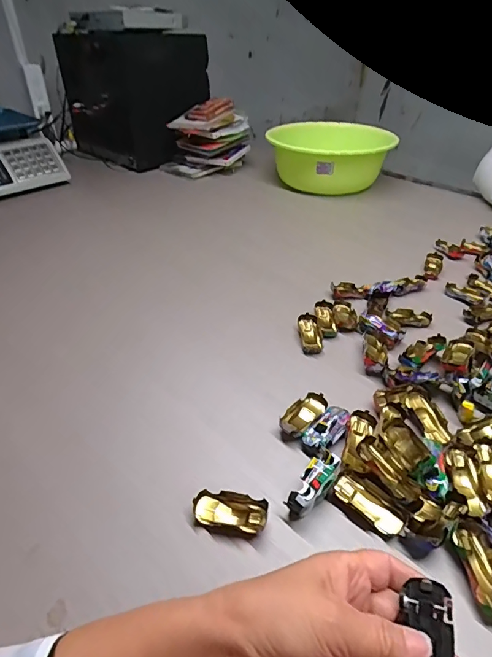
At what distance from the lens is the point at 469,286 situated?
0.654 metres

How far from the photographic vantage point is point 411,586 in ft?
0.849

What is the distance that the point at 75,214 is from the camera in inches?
39.44

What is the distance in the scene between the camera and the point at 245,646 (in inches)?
8.44

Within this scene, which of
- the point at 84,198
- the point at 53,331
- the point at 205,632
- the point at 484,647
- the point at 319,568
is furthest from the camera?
the point at 53,331

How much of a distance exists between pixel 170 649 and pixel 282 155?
963 millimetres

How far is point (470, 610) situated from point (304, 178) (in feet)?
2.823

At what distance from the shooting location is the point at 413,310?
61.0 cm

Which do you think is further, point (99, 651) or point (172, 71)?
point (172, 71)

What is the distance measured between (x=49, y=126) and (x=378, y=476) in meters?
1.253

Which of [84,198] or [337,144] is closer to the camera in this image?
[337,144]

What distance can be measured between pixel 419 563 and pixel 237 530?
0.486ft

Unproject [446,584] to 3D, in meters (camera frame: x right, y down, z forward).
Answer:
(0.156, 0.198, 0.317)

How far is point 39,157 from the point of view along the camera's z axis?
1014 millimetres

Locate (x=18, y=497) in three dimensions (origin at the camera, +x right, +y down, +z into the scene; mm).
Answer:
(-613, 456, 1105)

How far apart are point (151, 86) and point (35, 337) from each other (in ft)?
2.434

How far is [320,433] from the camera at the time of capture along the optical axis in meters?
0.411

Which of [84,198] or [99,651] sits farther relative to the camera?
[84,198]

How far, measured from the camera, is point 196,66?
3.730ft

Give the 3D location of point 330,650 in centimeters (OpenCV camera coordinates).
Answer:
(4.4, 16.7, 21.3)

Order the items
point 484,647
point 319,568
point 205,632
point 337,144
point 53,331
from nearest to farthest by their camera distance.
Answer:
point 205,632
point 319,568
point 484,647
point 337,144
point 53,331

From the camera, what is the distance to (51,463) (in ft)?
3.509

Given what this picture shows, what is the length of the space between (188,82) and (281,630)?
1.291m
